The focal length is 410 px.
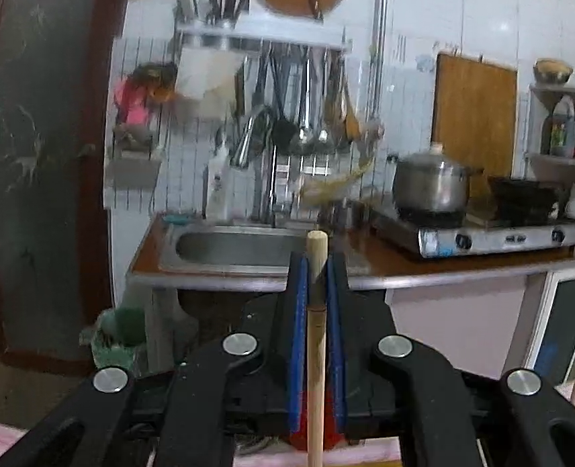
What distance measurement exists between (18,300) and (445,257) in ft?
5.173

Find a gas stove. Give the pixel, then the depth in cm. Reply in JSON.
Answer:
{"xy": [490, 236], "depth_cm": 111.8}

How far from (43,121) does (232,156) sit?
71.5cm

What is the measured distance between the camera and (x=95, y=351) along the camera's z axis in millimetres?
1134

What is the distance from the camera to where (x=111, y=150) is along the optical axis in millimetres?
1331

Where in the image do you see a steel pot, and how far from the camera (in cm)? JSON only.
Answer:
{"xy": [431, 183], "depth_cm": 114.9}

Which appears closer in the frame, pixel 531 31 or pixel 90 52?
pixel 90 52

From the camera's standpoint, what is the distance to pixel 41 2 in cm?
114.1

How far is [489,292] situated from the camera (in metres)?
1.140

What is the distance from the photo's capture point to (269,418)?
0.229ft

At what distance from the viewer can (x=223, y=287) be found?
907 millimetres

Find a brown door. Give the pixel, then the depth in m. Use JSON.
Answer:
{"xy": [39, 139], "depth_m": 1.281}

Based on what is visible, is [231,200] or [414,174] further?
[231,200]

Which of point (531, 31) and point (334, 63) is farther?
point (531, 31)

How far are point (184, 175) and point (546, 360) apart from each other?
145.5cm

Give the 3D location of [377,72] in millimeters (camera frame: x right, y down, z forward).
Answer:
(325, -579, 1404)

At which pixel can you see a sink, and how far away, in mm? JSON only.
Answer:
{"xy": [235, 247], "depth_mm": 1135}

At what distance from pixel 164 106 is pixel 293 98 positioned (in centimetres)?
44.0

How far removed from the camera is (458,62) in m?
1.462

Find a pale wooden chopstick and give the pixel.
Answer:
[313,408]

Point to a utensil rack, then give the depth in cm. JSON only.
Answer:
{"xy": [262, 37], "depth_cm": 125.3}

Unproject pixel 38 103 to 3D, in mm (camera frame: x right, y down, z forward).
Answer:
(-905, -424, 1245)

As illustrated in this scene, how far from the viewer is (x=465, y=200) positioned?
1.180 metres
